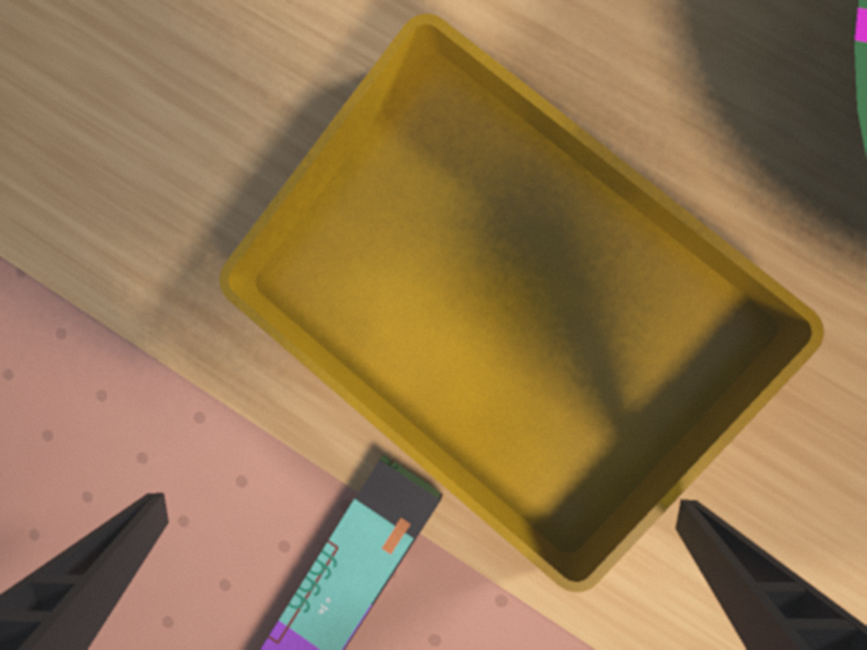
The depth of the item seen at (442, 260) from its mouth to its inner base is 14 millimeters.
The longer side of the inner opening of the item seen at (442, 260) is 109 millimeters.
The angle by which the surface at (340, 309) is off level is 0 degrees.
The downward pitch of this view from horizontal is 82 degrees.
